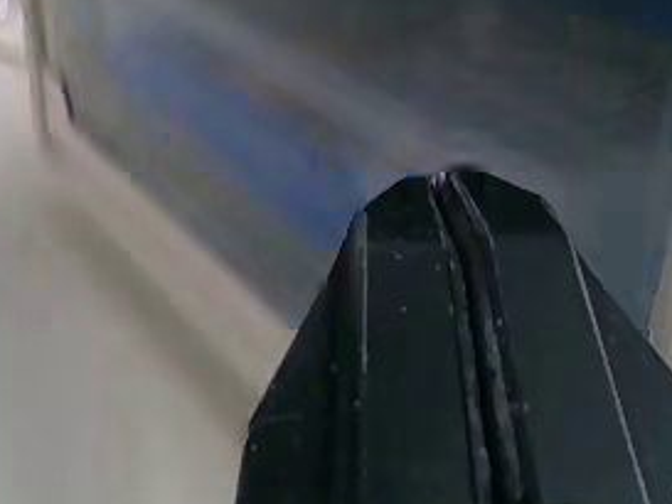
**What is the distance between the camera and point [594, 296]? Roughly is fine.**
3 inches

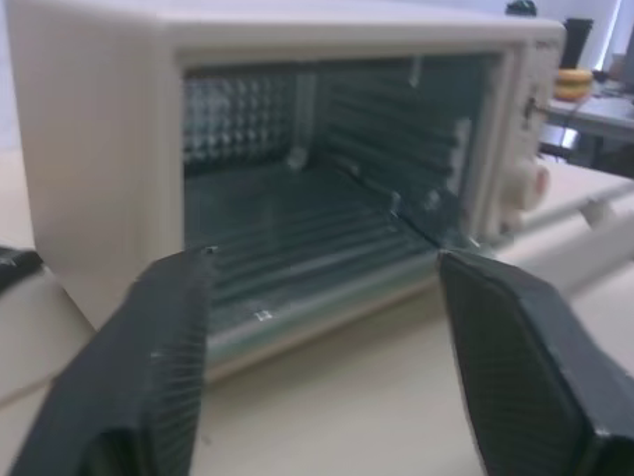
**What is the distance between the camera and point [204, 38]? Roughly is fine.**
8 inches

